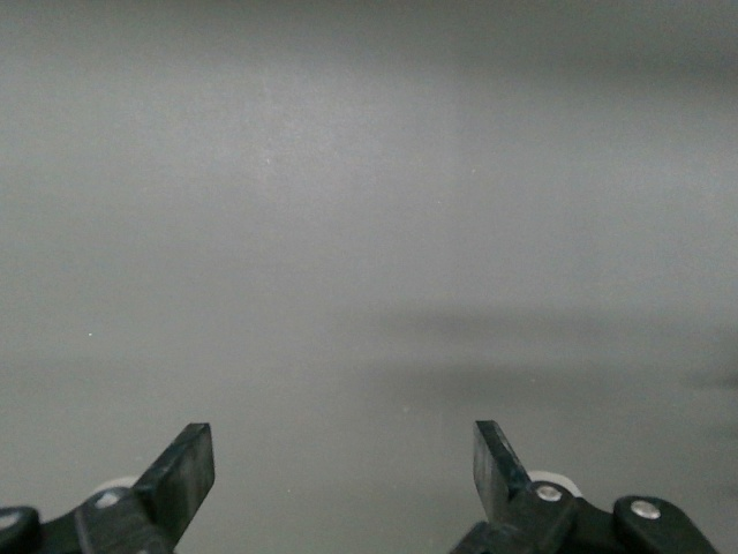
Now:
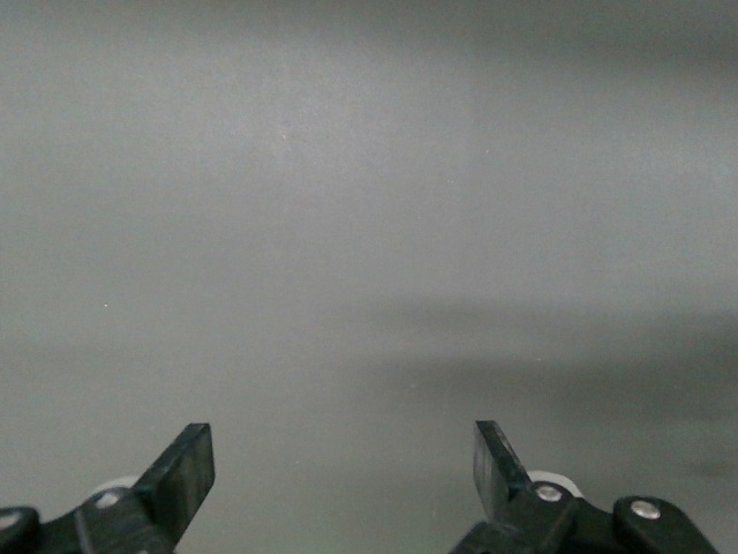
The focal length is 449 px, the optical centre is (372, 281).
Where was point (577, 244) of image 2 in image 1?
[567, 262]
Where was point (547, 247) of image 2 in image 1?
[537, 266]
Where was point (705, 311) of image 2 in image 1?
[701, 327]
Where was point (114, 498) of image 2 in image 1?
on the gripper
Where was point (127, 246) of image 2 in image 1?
[111, 274]
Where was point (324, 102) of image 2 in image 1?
[307, 125]
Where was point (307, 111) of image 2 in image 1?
[290, 134]
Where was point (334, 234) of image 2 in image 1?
[321, 258]
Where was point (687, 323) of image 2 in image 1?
[683, 340]
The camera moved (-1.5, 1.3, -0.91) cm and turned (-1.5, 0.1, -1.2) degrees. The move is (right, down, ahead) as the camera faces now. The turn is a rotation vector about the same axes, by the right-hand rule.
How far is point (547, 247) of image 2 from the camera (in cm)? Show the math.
Match in image 1: (537, 266)
Lens distortion: small
Without the rotation = (537, 266) rotated by (1.5, -0.1, 1.2) degrees = (537, 258)
Shift in y = 258 - 247 = 11 px
Pixels from centre = 258 - 281 = -23 px
Depth = (focal length * move down - pixels from centre * move ahead) / shift = (449 * 1.3 - (-23) * (-0.91)) / 11 = (583.7 - 20.93) / 11 = 562.77 / 11 = 51.2 cm
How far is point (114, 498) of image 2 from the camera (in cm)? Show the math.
Match in image 1: it moves with the camera, so can't triangulate
Depth by eye: about 10.6 cm
